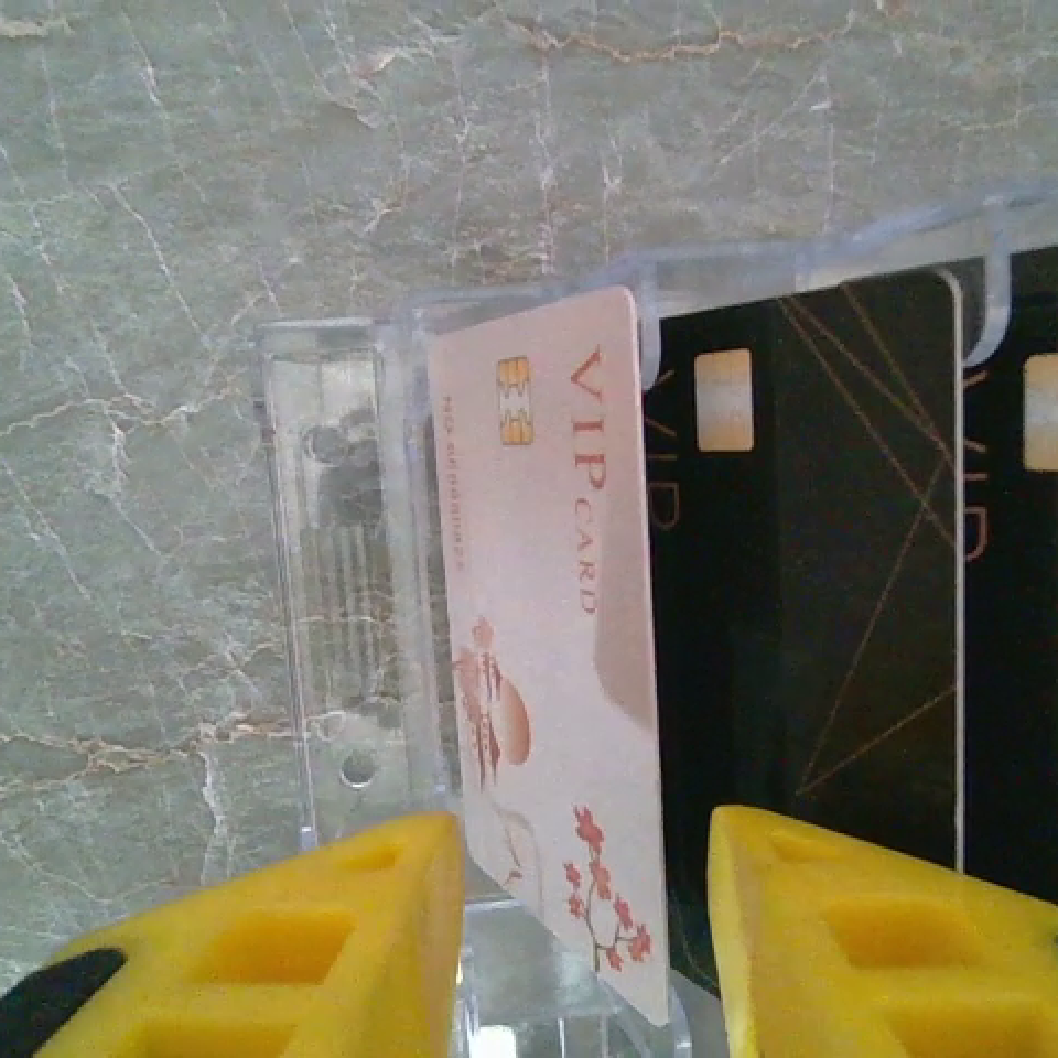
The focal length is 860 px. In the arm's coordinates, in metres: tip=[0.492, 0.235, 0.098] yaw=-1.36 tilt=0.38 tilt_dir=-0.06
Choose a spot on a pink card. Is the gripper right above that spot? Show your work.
Pink card: pixel (534, 391)
Where the gripper would land: (570, 792)
Error right in the image: about -0.004 m
Error up in the image: about 0.050 m
Image right, in the arm's axes = (cos(yaw), sin(yaw)) = (cos(-1.36), sin(-1.36)) = (0.209, -0.978)
Image up, in the arm's axes = (-sin(yaw), cos(yaw)) = (0.978, 0.209)
Move = error right * image right + error up * image up = -0.004 * (0.209, -0.978) + 0.050 * (0.978, 0.209) = (0.048, 0.014) m
Target = tip + move = (0.492, 0.235) + (0.048, 0.014) = (0.540, 0.249) m
Length of the move = sqrt(0.048^2 + 0.014^2) = 0.050 m
Lined up (within 0.02 m)? 0.050 >= 0.02, so no
